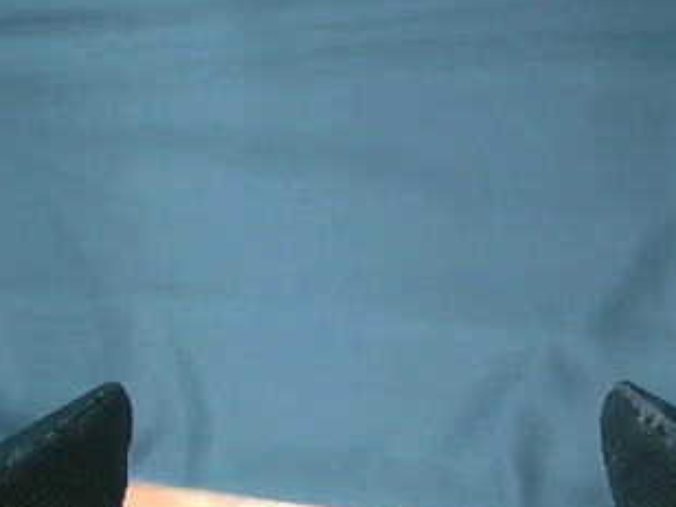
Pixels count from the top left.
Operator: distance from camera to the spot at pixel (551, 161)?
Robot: 29.1 centimeters
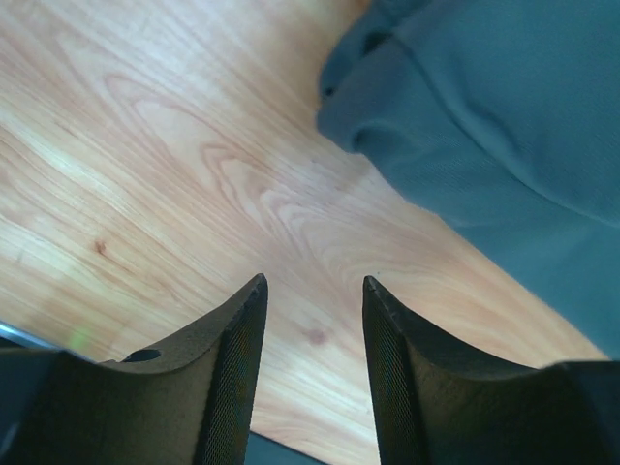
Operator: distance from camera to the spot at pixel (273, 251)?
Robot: 19.4 centimeters
